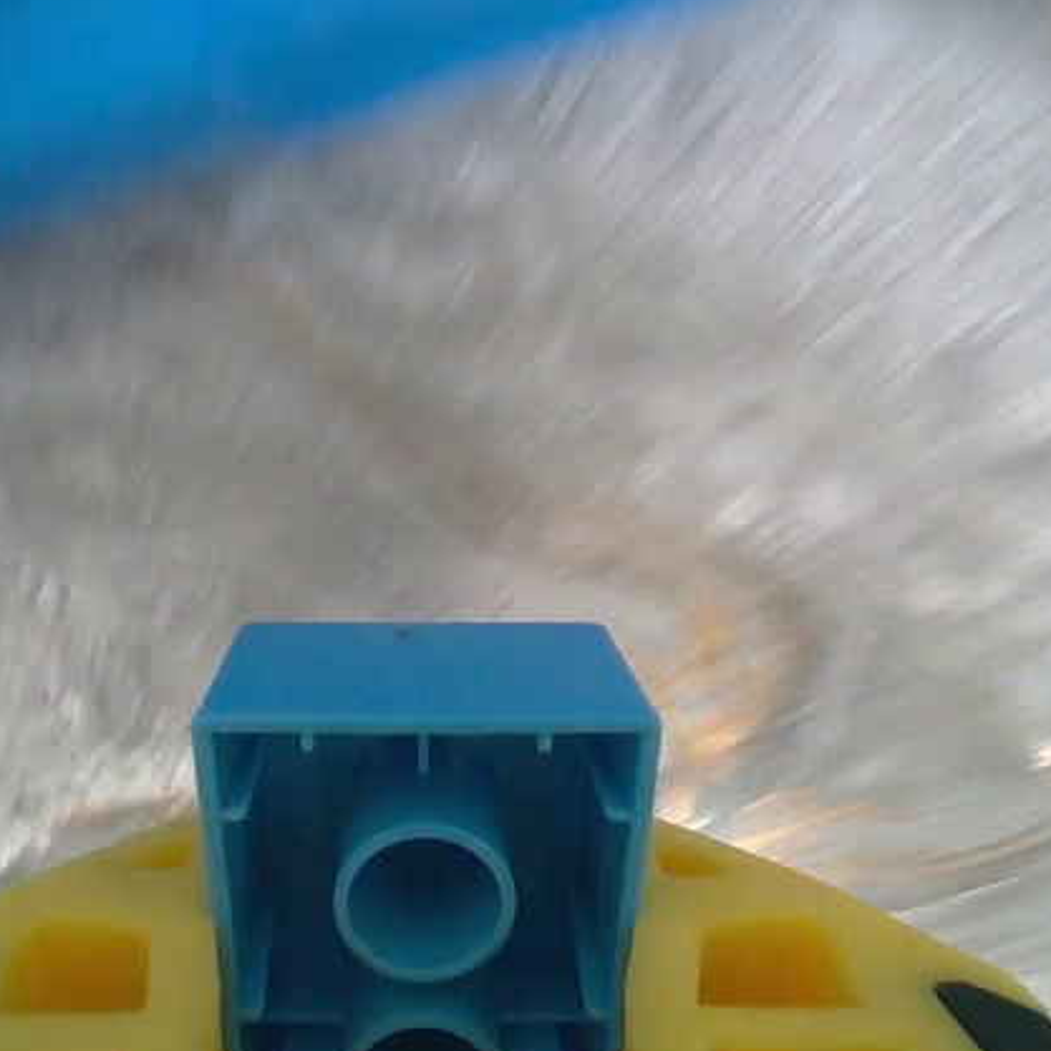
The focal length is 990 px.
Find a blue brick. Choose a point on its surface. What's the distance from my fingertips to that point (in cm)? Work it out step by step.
Where the fingertips would meet: at (419, 877), depth: about 9.3 cm
Blue brick: at (424, 792), depth: about 6.9 cm
Ahead = object depth - fingertip depth = 6.9 - 9.3 = -2.4 cm
Right of the fingertips: about 0.0 cm
Down from the fingertips: about -1.5 cm
Straight-line distance = sqrt(ahead^2 + right^2 + down^2) = sqrt((-2.4)^2 + 0.0^2 + (-1.5)^2) = 2.8 cm
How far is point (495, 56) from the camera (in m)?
0.15
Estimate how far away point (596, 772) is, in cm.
7.2
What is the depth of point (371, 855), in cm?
7.3
